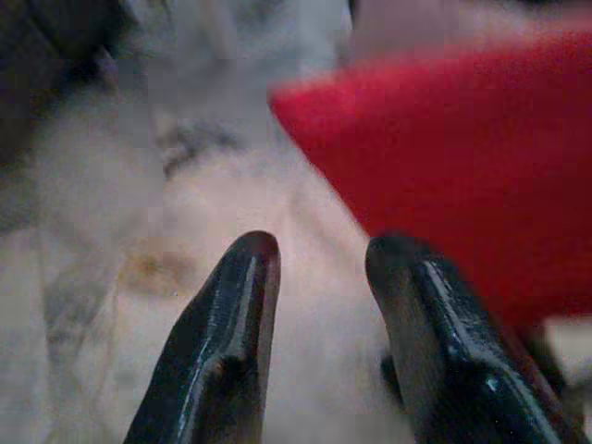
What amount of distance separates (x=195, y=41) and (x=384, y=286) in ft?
3.313

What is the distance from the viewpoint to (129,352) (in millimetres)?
723

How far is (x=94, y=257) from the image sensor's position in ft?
2.627

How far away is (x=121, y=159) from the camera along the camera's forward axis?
857 mm

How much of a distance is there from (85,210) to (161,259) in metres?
0.217

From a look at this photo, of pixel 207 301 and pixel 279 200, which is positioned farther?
pixel 279 200

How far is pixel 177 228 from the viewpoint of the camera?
0.809 meters

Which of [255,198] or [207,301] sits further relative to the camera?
[255,198]

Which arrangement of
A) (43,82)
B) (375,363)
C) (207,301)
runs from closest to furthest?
(207,301), (375,363), (43,82)

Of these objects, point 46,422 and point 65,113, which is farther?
point 65,113

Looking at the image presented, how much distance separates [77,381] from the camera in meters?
0.708

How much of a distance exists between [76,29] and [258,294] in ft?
3.270

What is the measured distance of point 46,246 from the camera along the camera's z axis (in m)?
0.815

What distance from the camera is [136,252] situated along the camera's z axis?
79.8 centimetres

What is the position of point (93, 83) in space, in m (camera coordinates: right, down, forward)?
(-0.498, -0.335, 0.914)

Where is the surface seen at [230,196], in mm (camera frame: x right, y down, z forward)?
(-146, -53, 822)

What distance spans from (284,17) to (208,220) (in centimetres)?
56.6

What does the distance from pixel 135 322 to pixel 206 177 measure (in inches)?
13.21

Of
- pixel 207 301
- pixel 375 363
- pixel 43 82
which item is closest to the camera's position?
pixel 207 301

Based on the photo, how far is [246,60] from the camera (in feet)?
3.016

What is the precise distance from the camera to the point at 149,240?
805mm

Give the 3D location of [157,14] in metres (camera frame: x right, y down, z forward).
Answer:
(-0.364, -0.538, 0.973)

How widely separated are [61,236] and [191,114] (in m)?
0.397
